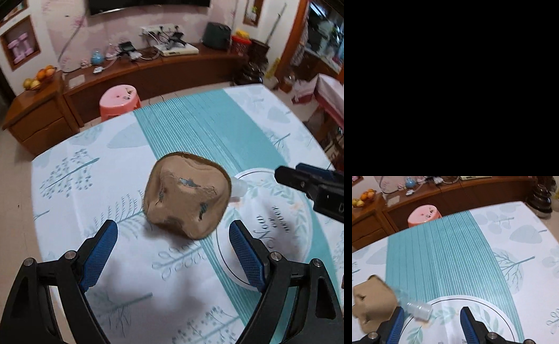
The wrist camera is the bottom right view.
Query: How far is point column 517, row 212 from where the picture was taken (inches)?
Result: About 12.7 in.
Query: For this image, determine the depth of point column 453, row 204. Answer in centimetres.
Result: About 124.0 cm.
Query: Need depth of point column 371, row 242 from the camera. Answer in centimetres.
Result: About 114.8 cm.
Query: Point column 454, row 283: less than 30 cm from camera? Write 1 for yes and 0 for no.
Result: 1
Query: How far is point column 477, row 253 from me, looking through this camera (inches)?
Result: About 10.2 in.
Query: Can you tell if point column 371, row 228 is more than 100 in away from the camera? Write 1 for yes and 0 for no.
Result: 0
